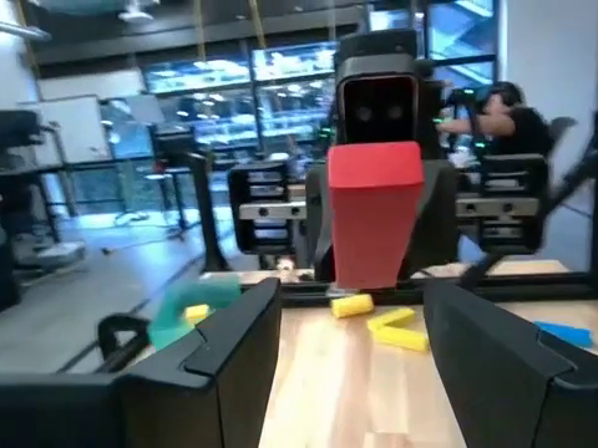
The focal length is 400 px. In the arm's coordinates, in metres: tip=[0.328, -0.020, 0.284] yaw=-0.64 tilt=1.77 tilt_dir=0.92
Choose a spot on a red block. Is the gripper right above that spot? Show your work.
Red block: at (374, 169)
Going straight down, the gripper lands at: (356, 298)
Gap right in the picture ≈ 0.007 m
Gap up in the picture ≈ 0.005 m
Picture right, in the arm's axes = (cos(yaw), sin(yaw)) = (cos(-0.64), sin(-0.64)) = (0.802, -0.597)
Picture up, in the arm's axes = (-sin(yaw), cos(yaw)) = (0.597, 0.802)
Move = gap right · picture right + gap up · picture up = 0.007 · (0.802, -0.597) + 0.005 · (0.597, 0.802) = (0.009, 0.000) m
Target = tip + move = (0.328, -0.020) + (0.009, 0.000) = (0.337, -0.020) m
Length of the move = √(0.009² + 0.000²) = 0.009 m
Lined up (within 0.02 m)? 0.009 < 0.02, so yes
